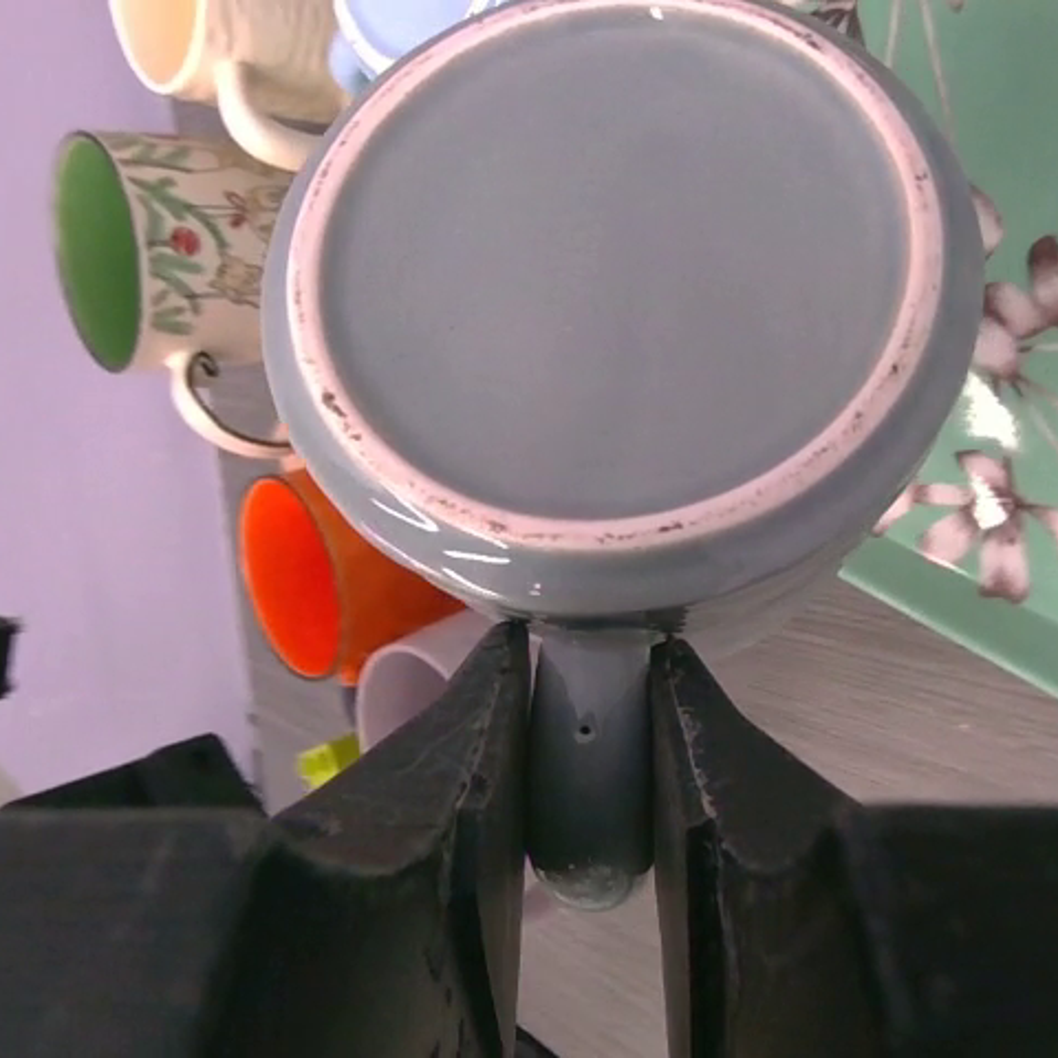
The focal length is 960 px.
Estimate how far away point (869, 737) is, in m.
0.313
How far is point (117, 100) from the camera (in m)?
0.615
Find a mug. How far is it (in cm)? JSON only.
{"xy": [166, 203], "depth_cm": 38.1}
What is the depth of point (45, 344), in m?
0.611
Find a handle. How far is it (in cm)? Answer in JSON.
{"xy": [192, 364], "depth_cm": 41.1}
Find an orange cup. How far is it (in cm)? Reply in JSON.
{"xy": [340, 600], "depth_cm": 37.1}
